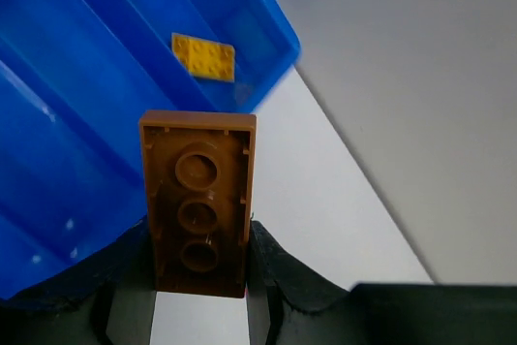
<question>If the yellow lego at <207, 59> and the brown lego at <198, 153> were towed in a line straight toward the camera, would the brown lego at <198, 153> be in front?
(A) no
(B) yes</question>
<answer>B</answer>
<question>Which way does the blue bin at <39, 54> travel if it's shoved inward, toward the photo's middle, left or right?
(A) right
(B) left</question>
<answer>A</answer>
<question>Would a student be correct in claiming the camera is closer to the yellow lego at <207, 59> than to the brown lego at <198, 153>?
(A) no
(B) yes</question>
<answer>A</answer>
